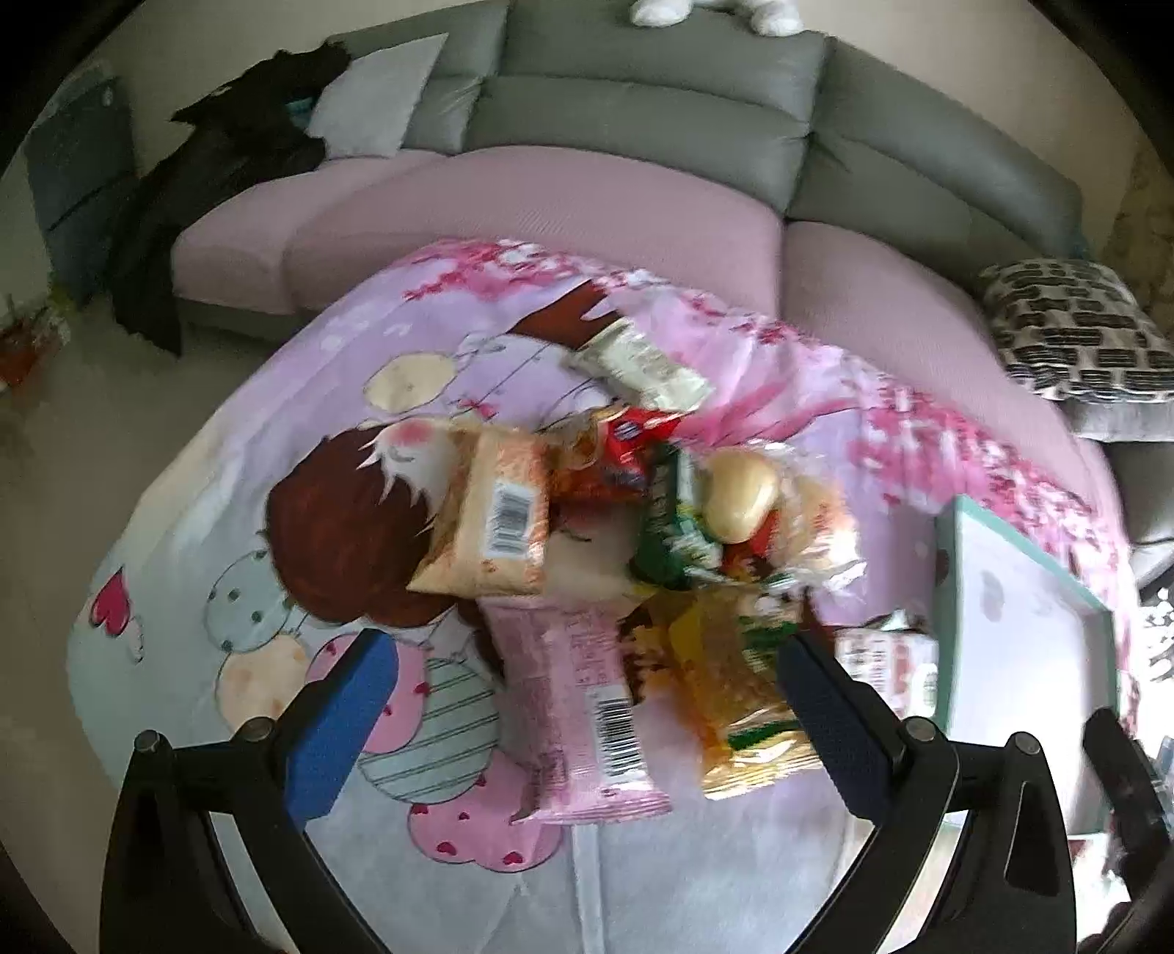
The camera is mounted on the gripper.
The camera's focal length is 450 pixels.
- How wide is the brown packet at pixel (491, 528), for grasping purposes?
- Approx. 55 mm
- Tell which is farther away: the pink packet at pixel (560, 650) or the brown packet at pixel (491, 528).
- The brown packet
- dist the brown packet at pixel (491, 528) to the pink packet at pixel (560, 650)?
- Approx. 68 mm
